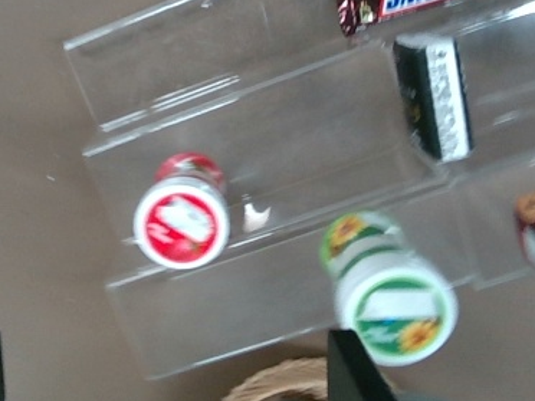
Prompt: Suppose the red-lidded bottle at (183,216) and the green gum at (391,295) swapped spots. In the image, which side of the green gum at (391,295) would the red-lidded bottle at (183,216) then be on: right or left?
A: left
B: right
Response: B

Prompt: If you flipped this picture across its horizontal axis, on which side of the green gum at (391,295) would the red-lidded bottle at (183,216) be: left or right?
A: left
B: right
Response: A

